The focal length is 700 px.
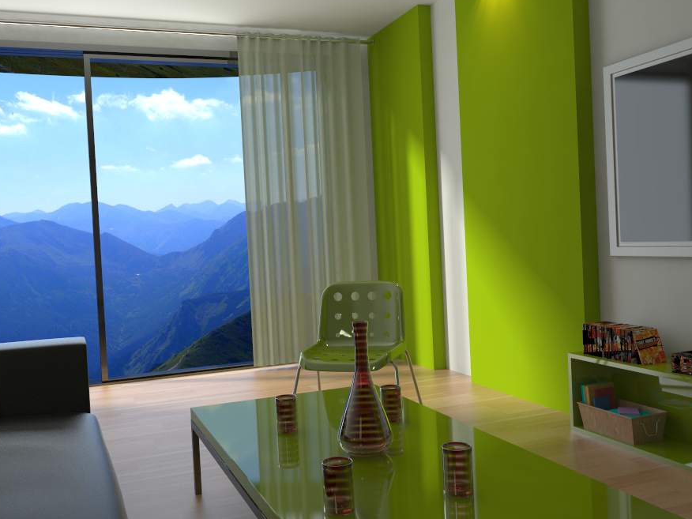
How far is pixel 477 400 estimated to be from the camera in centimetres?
414

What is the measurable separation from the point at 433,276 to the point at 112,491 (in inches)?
137

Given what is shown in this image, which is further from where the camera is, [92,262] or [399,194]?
[92,262]

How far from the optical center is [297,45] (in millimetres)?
5474

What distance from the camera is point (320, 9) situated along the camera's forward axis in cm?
502

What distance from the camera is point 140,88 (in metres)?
11.1

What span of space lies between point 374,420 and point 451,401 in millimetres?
2177

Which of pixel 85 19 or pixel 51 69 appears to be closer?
pixel 85 19

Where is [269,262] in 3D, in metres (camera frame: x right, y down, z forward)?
(-0.59, 0.02, 5.40)

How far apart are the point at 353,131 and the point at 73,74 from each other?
6.87 m

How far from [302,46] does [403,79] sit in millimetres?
874

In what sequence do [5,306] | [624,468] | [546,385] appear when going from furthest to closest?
[5,306] > [546,385] > [624,468]

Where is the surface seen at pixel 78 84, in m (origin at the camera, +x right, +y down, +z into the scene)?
(-4.15, -2.72, 10.77)

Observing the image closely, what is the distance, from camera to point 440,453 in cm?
210

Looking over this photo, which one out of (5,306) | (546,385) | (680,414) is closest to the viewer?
(680,414)

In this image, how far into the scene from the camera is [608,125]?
137 inches

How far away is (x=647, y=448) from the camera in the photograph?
308 centimetres

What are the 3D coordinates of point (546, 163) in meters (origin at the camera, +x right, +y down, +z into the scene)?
(1.08, -0.52, 3.82)

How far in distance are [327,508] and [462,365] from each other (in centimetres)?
338

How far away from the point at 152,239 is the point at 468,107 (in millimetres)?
7779

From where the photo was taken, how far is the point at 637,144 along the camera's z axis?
130 inches

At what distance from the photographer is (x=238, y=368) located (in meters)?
5.46
